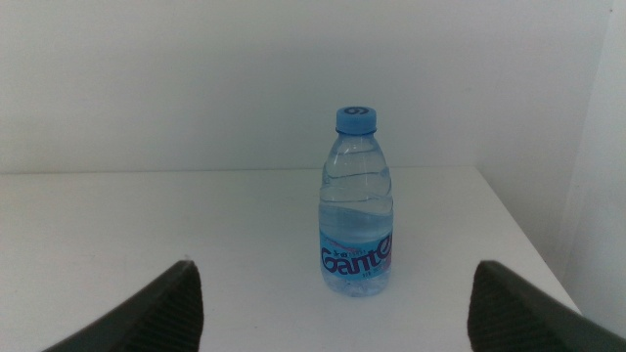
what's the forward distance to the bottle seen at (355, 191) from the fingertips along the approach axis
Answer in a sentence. The remaining forward travel before the fingers are even with the bottle seen at (355, 191) is 22.9 cm.
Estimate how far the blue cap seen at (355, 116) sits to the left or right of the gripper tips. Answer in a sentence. With respect to the gripper tips, the lateral displacement of the blue cap seen at (355, 116) is 2.6 cm right.
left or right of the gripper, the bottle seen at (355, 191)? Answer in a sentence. For alignment with the bottle seen at (355, 191), the direction of travel is right.
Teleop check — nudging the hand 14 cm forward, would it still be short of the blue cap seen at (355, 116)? yes
